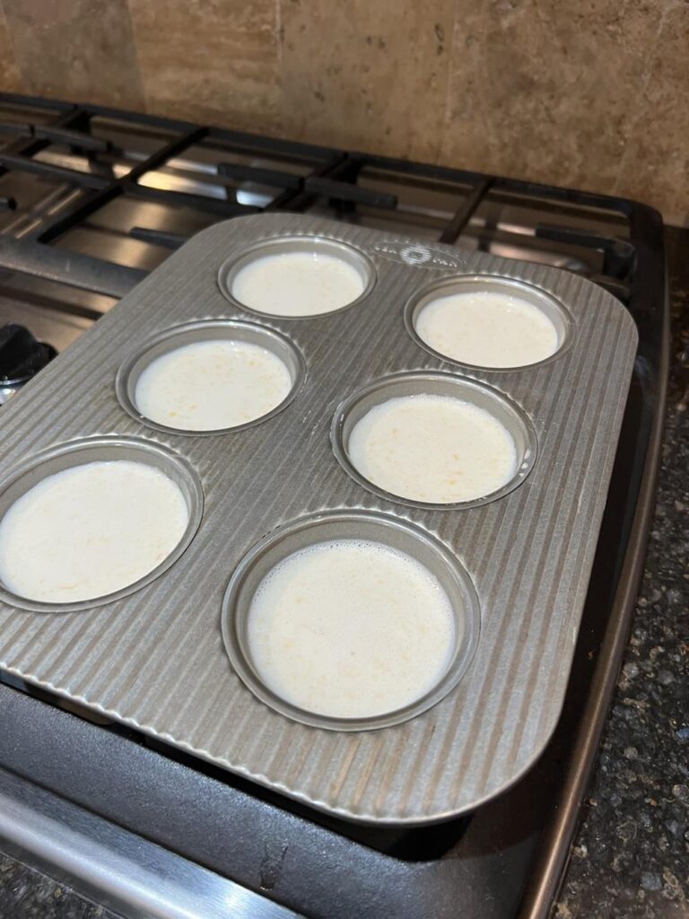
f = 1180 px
| the muffin cup filled with batter at (351, 620) width, estimated | 90 mm |
| est. length of the embossed logo on pan at (417, 255) | 50 mm |
